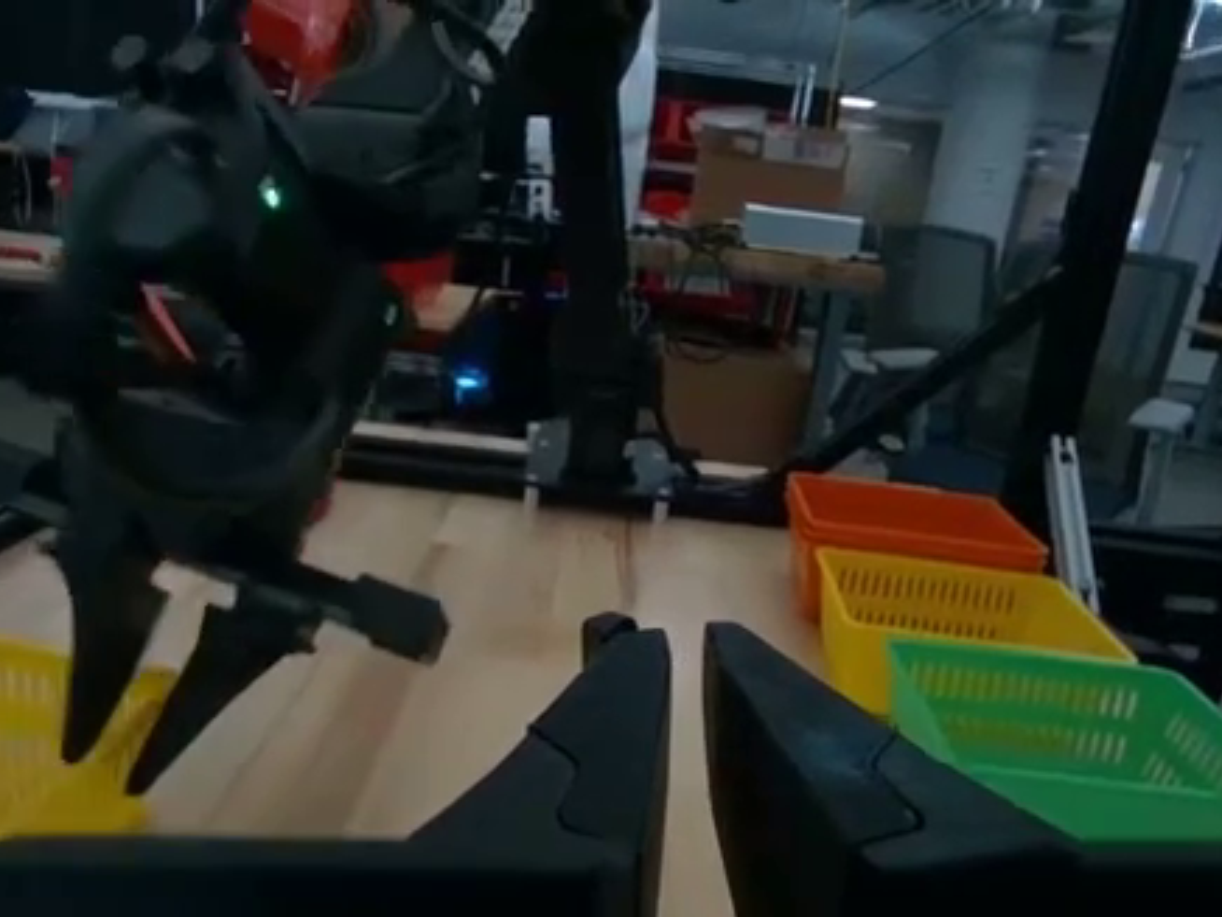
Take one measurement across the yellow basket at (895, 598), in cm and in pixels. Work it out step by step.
Physical size ≈ 16.0 cm
Opposite edges: (822, 632), (1111, 632)
Size in the image = 1111 - 822 = 289 px
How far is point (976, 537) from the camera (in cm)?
65.7
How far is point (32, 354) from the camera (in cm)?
25.2
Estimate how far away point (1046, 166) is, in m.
3.841
